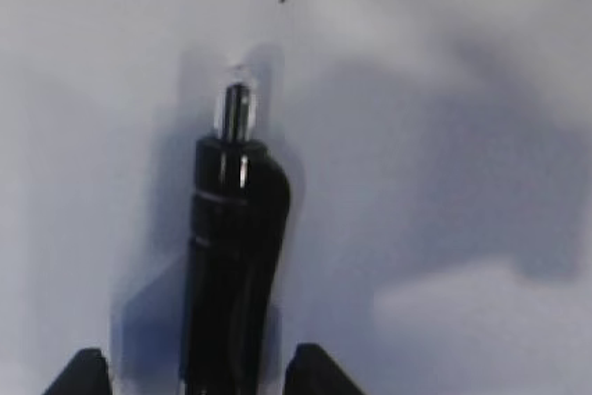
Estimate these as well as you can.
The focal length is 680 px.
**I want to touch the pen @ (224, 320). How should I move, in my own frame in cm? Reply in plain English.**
Getting the fingertips onto the pen @ (224, 320) requires moving 0.5 cm to the right, 1.2 cm up and 0.4 cm back.

